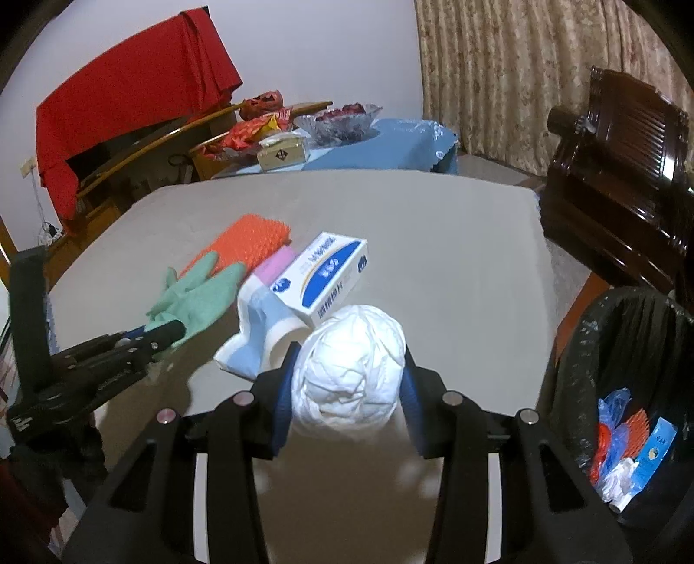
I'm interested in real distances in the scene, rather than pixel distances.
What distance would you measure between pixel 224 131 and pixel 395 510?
5.279ft

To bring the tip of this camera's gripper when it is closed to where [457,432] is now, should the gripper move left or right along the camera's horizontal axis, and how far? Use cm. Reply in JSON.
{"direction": "right", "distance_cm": 2.9}

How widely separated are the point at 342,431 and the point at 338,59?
7.097 ft

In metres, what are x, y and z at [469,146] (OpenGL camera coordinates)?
(1.033, 1.175, -1.875)

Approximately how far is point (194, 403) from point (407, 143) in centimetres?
70.6

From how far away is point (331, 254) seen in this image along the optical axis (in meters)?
0.26

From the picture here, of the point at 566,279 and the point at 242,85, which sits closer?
the point at 566,279

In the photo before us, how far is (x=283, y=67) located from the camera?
1.29m

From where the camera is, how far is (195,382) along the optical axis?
8.15 inches

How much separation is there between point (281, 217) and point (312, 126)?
40.4cm

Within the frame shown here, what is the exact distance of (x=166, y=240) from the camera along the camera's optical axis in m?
0.44

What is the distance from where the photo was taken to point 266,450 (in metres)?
0.06

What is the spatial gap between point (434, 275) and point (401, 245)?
0.06 m

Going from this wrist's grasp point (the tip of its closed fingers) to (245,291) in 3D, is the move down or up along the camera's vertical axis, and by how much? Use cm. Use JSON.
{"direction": "up", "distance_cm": 3.0}

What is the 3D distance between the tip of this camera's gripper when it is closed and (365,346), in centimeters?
3.5

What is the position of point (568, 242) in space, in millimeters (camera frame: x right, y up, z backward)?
(1030, 197, -911)

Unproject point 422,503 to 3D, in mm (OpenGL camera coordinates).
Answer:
(46, -136, -118)

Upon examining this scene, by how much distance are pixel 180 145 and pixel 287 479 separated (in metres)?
1.70

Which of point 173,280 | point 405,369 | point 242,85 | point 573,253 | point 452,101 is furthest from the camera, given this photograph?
point 452,101

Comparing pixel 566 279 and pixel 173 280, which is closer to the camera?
pixel 173 280

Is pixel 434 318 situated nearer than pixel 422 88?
Yes

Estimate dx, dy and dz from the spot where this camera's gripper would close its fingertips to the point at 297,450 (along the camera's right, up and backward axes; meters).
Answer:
(-0.036, -0.080, -0.028)

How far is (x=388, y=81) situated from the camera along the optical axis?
67.72 inches

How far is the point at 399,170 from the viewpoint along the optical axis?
462 millimetres

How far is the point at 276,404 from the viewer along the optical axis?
0.08 meters

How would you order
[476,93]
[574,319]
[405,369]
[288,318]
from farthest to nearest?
[476,93] → [574,319] → [288,318] → [405,369]

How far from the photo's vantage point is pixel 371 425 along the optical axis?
94mm
